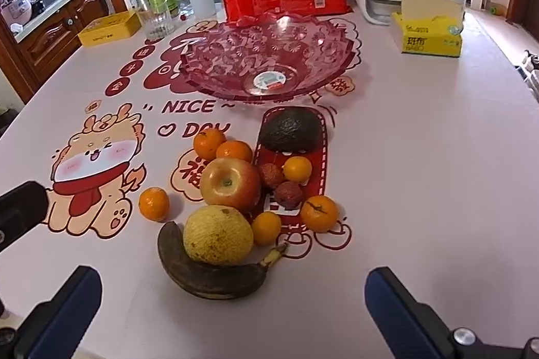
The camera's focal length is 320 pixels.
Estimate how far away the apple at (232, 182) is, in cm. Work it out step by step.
True size ≈ 6.6 cm
Opposite edges: (201, 176), (260, 189)
Size in the image = √((260 − 201)² + (189 − 176)²) = 60 px
Distance from the camera = focal length × true size / size in the image = 320 × 6.6 / 60 = 35.2 cm
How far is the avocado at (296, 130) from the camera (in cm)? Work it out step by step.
True size ≈ 7.7 cm
Opposite edges: (260, 130), (322, 130)
Size in the image = 322 − 260 = 62 px
Distance from the camera = focal length × true size / size in the image = 320 × 7.7 / 62 = 39.7 cm
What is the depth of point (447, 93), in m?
0.424
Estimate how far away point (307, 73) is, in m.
0.499
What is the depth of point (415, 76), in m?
0.461
